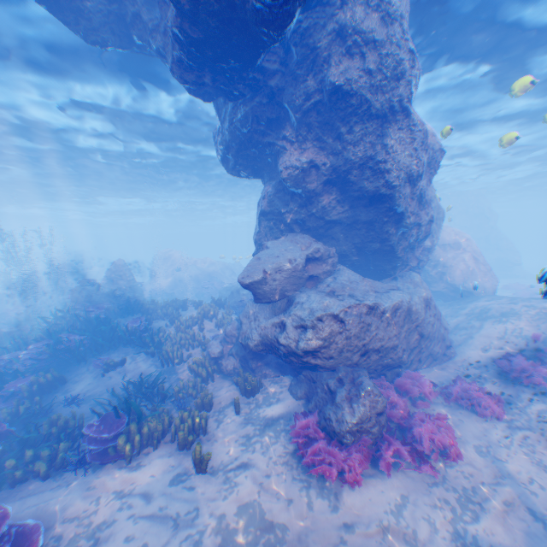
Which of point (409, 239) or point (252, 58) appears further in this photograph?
point (409, 239)

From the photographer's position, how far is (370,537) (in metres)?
5.06

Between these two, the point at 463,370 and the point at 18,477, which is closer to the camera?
the point at 18,477

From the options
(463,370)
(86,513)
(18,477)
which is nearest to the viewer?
(86,513)

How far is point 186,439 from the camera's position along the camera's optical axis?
23.3ft

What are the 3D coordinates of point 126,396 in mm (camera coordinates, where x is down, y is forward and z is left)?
(4103, 9148, 4903)

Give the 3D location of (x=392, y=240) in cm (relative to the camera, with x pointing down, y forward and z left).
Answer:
(-124, 1030, -449)

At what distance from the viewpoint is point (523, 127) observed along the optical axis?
19.1 metres

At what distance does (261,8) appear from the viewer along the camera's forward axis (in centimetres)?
532

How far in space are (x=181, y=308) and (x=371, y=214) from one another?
38.7 feet

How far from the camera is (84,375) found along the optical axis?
1051 centimetres

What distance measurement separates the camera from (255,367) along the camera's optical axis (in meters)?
10.0

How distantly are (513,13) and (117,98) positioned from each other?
54.2 feet

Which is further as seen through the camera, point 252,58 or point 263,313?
point 263,313

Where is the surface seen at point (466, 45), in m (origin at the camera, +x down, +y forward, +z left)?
(-9.08, 10.90, -7.68)

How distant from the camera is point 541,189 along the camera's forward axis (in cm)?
4262

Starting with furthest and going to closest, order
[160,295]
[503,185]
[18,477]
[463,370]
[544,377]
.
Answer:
[503,185] > [160,295] > [463,370] > [544,377] > [18,477]

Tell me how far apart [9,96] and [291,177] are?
47.5ft

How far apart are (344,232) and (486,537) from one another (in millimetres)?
8901

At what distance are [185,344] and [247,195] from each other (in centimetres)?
2925

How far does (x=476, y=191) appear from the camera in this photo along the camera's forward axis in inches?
1608

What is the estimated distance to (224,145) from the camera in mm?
10461

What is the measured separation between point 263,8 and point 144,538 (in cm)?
1004
